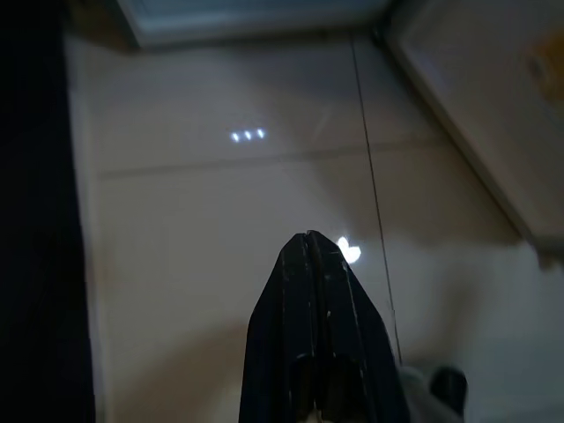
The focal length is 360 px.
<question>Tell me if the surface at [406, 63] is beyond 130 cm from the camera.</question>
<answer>No.</answer>
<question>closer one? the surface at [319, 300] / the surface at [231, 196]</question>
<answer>surface at [319, 300]</answer>
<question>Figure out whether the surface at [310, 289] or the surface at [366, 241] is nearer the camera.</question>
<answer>surface at [310, 289]</answer>
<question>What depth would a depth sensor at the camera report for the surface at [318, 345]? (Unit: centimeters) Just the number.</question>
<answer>6.9</answer>
